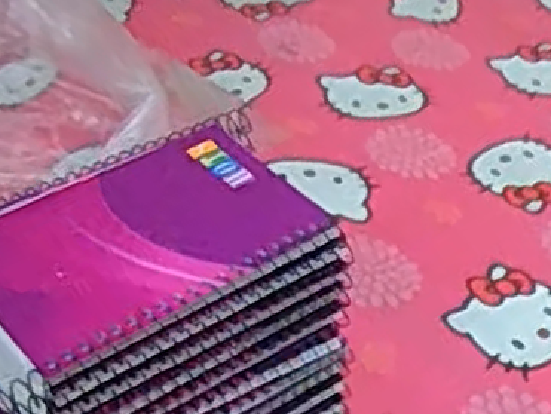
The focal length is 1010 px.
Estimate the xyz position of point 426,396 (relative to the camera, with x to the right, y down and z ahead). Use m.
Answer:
(0.087, 0.109, 0.579)

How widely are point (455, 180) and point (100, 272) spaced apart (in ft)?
1.411

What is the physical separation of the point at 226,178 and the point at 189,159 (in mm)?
17

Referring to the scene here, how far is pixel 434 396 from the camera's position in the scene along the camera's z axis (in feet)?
1.903

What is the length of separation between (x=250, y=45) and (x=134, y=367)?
0.544 m

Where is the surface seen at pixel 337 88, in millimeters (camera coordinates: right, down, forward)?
(50, -95, 824)

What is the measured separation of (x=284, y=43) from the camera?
87.5 centimetres

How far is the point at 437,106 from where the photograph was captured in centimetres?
81.3

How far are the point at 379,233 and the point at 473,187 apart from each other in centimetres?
9.5

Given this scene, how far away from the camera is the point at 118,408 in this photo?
35.7 centimetres

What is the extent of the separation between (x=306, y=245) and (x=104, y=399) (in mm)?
95

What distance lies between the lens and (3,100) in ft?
2.605

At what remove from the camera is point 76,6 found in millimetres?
814

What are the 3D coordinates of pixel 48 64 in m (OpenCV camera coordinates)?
(-0.177, -0.111, 0.789)

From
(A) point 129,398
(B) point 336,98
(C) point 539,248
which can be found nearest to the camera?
(A) point 129,398

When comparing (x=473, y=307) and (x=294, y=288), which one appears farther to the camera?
(x=473, y=307)

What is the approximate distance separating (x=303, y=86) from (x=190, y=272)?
47.3cm

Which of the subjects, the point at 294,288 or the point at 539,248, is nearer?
the point at 294,288

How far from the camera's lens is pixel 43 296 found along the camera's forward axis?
13.78 inches

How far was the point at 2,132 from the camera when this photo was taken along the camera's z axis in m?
0.722

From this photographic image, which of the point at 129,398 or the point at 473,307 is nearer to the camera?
the point at 129,398

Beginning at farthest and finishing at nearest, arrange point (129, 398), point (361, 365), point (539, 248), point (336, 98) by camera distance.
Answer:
point (336, 98) > point (539, 248) > point (361, 365) > point (129, 398)

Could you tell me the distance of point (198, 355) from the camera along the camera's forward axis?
14.67 inches
